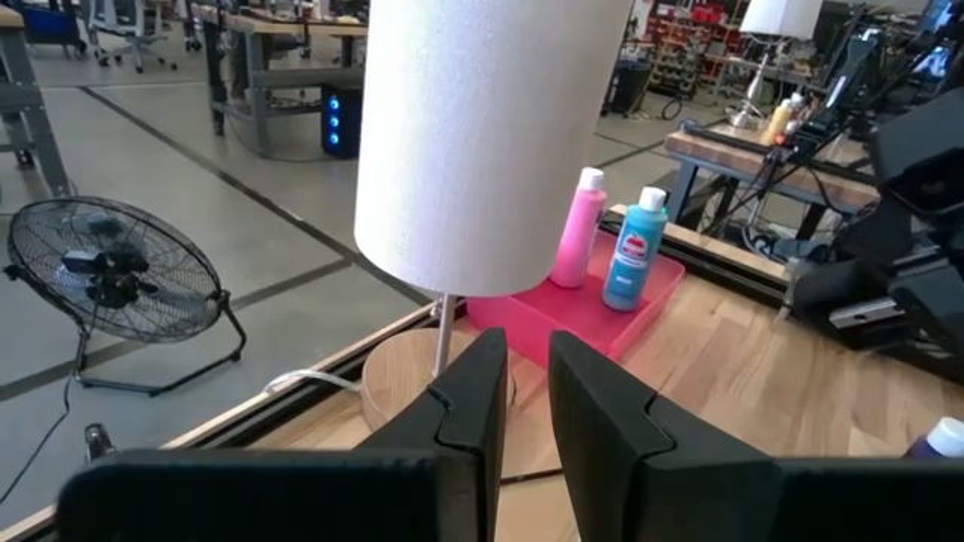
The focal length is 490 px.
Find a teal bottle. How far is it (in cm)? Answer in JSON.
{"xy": [643, 225], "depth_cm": 59.4}
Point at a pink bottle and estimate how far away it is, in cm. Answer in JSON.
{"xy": [567, 276], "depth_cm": 68.1}
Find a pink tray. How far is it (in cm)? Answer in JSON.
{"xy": [574, 307], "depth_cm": 64.8}
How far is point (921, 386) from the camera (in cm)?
60.4
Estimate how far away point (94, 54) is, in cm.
517.7
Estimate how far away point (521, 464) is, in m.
0.42
